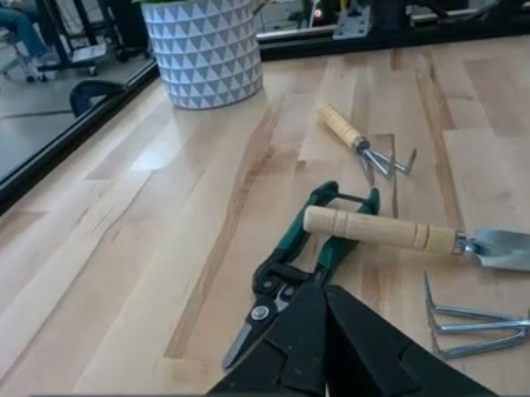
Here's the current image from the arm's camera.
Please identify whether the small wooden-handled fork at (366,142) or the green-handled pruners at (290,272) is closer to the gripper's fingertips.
The green-handled pruners.

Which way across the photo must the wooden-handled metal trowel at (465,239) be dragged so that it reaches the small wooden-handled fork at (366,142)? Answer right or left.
Left.

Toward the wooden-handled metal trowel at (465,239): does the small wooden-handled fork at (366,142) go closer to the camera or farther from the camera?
Closer.

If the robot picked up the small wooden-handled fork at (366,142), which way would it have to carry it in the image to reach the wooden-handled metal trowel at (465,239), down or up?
Down.

